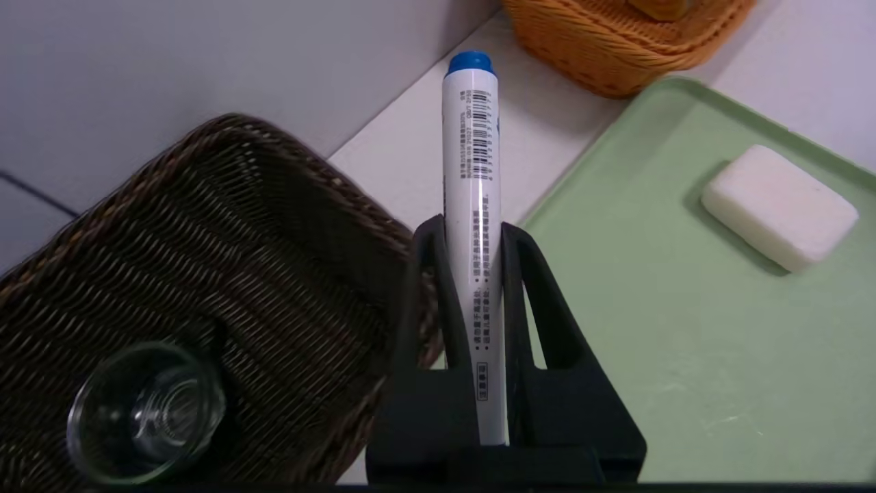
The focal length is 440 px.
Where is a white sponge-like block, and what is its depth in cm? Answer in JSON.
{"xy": [774, 204], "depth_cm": 30.6}
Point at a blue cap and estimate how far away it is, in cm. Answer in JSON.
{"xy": [479, 60], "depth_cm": 11.9}
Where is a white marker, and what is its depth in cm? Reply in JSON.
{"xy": [469, 107], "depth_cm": 11.6}
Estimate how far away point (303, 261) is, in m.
0.333
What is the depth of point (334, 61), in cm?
32.1
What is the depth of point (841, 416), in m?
0.276
